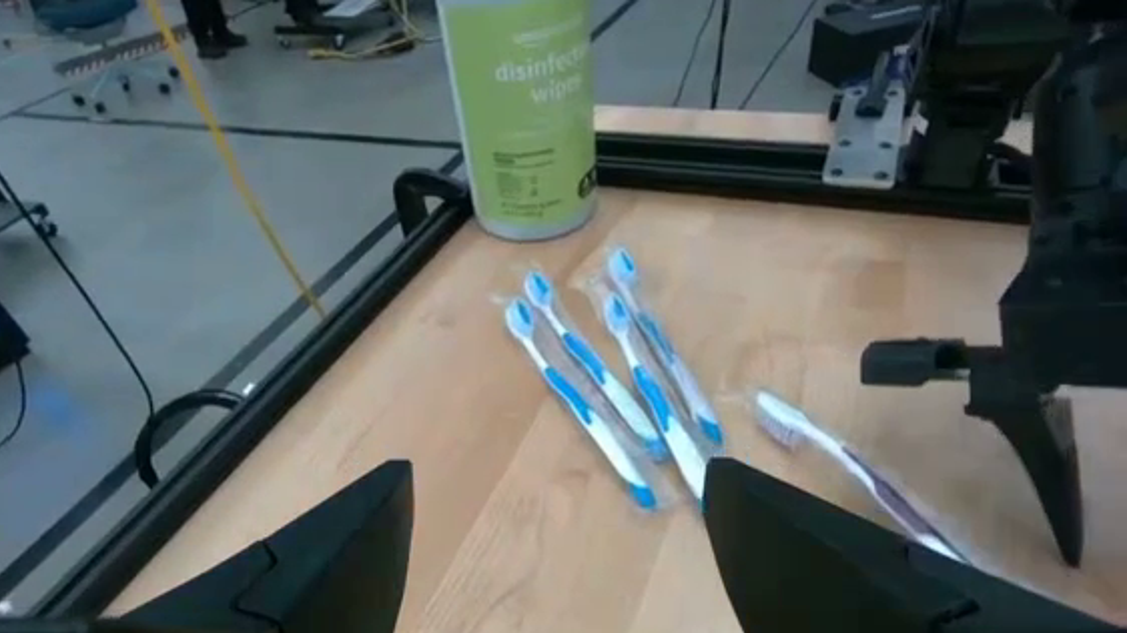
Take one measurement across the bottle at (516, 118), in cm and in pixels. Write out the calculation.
True size ≈ 10.1 cm
Opposite edges: (457, 121), (591, 115)
Size in the image = √((591 - 457)² + (121 - 115)²) = 134 px
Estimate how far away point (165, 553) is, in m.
0.355
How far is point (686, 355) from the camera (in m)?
0.409
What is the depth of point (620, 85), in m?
2.947
